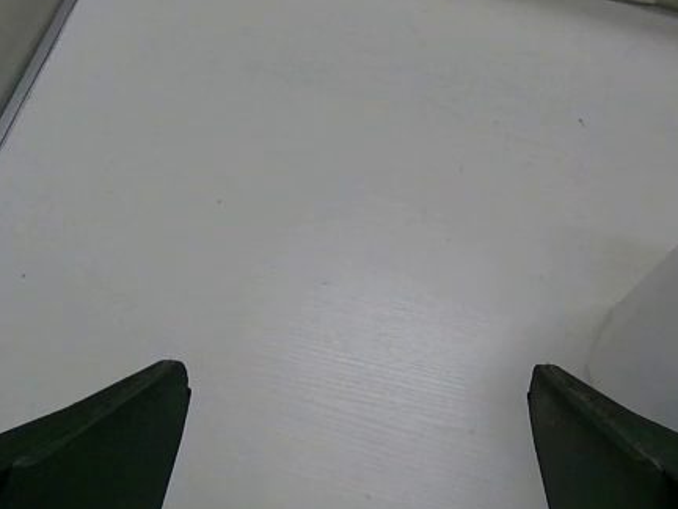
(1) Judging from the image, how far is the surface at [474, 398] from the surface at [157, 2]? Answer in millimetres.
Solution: 481 mm
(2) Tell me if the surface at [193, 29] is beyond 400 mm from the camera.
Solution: Yes
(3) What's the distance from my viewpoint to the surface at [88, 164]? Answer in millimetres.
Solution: 558 mm
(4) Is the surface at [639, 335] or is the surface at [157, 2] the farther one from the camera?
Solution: The surface at [157, 2]
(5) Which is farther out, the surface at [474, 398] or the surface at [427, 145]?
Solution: The surface at [427, 145]
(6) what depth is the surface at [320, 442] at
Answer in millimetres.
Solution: 473 mm
